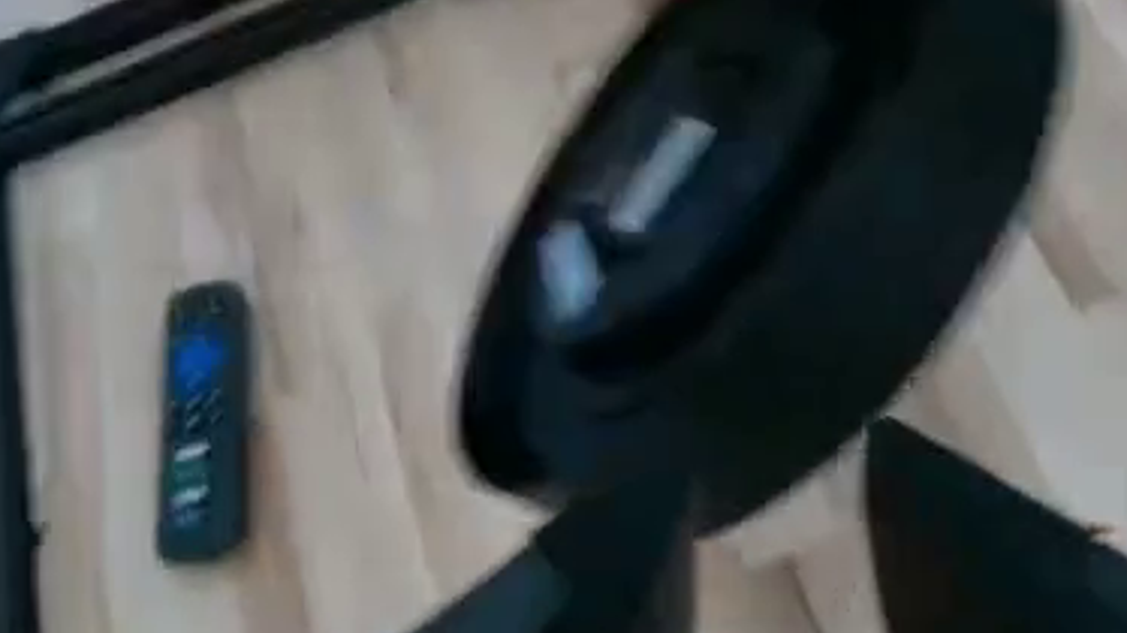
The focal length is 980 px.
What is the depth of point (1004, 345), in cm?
46.9
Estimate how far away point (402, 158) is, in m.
0.585
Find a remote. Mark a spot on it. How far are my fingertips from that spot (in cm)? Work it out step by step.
Where the fingertips would meet: pixel (791, 473), depth ~ 11.0 cm
Remote: pixel (206, 318), depth ~ 53.5 cm
Forward = object depth - fingertip depth = 53.5 - 11.0 = 42.5 cm
Right of the fingertips ~ -28.2 cm
Down from the fingertips ~ -1.0 cm
Total distance = sqrt(forward**2 + right**2 + down**2) = sqrt(42.5**2 + (-28.2)**2 + (-1.0)**2) = 51.0 cm
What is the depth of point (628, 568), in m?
0.071
